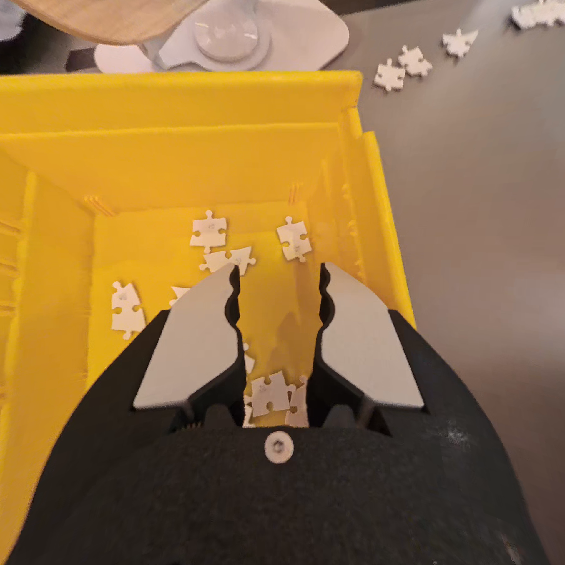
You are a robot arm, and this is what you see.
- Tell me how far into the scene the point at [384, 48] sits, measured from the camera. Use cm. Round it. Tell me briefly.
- The point at [384, 48] is at a depth of 26 centimetres.
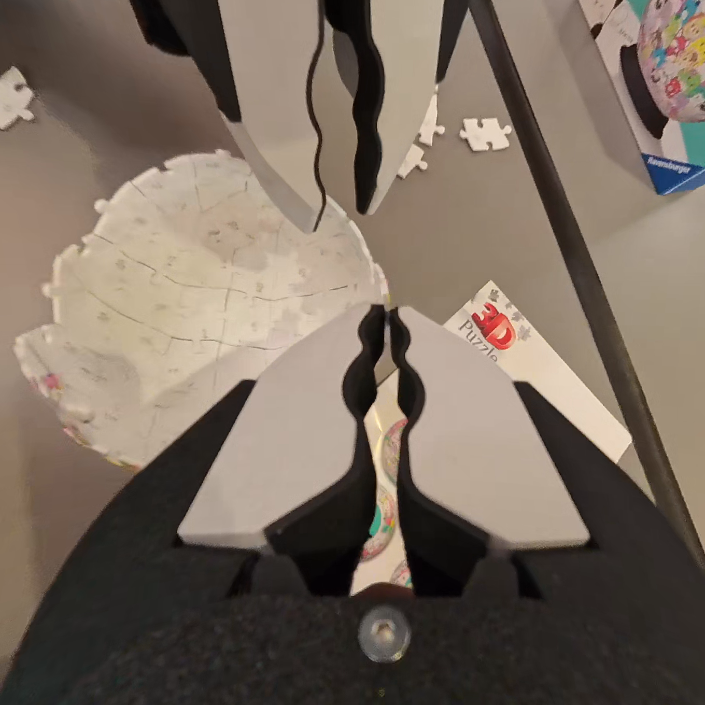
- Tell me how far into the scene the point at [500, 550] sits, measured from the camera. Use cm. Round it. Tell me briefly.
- The point at [500, 550] is at a depth of 6 centimetres.
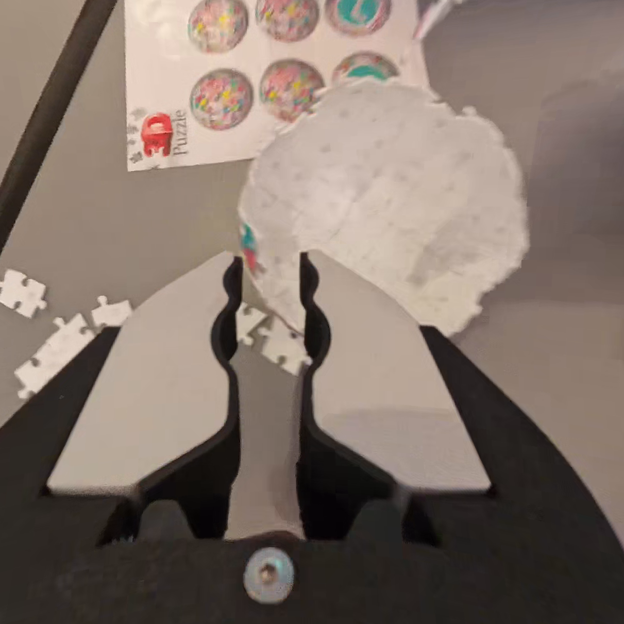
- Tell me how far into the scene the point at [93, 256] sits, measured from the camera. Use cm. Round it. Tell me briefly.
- The point at [93, 256] is at a depth of 27 centimetres.
